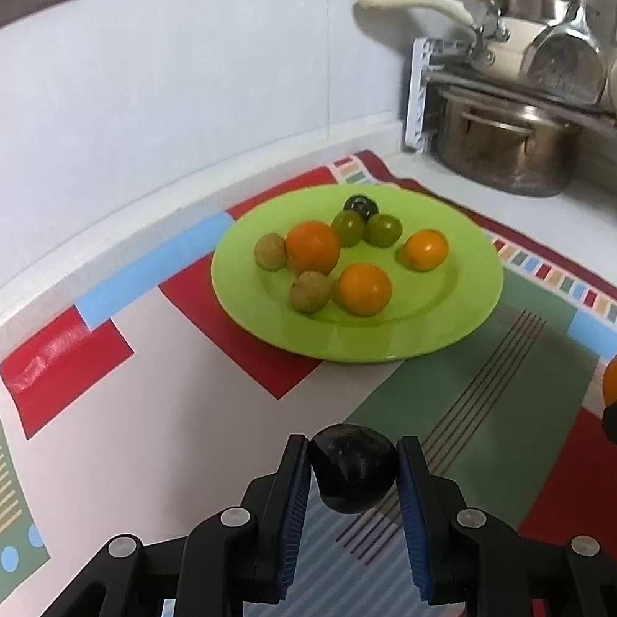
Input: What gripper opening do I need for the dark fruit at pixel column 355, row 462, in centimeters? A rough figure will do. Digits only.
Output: 3
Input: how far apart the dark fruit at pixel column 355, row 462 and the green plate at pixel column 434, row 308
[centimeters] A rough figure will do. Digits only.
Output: 17
